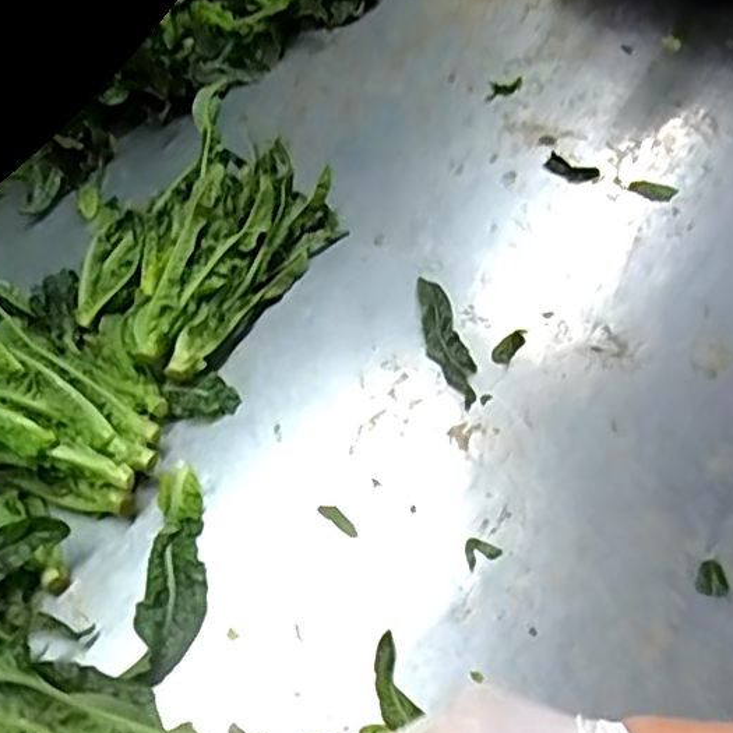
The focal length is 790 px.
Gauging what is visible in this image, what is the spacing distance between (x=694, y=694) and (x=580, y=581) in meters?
0.090

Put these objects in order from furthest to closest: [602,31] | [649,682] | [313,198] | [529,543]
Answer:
[602,31]
[313,198]
[529,543]
[649,682]

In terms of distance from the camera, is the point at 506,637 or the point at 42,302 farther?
the point at 42,302

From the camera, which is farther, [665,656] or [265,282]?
[265,282]

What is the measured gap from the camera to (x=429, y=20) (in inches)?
36.29

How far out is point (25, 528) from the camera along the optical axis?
51.4 cm

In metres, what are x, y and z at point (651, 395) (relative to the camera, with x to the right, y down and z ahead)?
(0.215, 0.022, 0.599)

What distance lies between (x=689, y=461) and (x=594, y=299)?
15.9cm

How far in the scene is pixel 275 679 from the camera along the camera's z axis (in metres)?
0.485

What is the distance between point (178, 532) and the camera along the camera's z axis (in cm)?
54.3

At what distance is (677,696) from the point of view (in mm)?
463

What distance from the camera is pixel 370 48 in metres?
0.897

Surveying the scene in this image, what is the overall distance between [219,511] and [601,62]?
2.076 ft

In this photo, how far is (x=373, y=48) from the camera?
896 millimetres

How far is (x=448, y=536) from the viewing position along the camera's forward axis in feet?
1.762

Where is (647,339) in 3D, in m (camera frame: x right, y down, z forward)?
(0.222, -0.021, 0.629)

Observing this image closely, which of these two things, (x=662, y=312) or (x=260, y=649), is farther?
(x=662, y=312)

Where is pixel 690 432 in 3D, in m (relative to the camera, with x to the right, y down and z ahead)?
(0.236, 0.048, 0.577)

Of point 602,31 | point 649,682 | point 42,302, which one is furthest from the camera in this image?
point 602,31

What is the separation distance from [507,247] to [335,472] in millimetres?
264

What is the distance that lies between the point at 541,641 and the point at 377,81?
0.611 meters

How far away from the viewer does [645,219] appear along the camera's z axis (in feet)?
2.330

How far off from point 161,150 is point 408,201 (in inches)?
10.95
